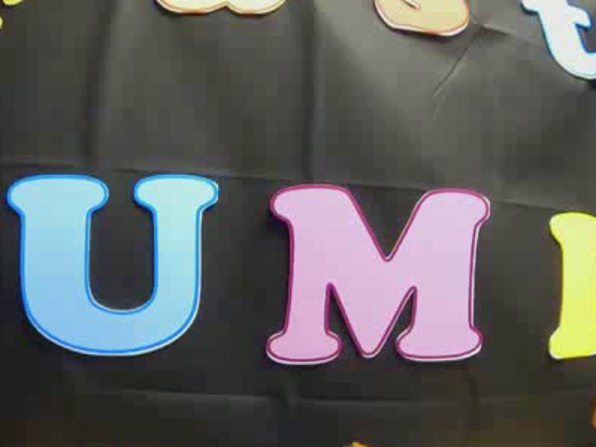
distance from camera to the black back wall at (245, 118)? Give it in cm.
From the lens, the black back wall at (245, 118) is about 80.0 centimetres away.

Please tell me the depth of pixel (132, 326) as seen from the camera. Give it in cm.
The range from the camera to pixel (132, 326) is 70.4 centimetres.

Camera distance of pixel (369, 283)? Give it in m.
From where the picture was taken, pixel (369, 283) is about 0.782 metres away.

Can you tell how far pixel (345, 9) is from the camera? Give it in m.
Pixel (345, 9) lies at roughly 0.874 metres from the camera.

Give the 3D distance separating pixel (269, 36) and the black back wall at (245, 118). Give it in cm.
Measured point to point, pixel (269, 36) and the black back wall at (245, 118) are 20.1 centimetres apart.

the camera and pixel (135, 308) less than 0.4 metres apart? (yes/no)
No

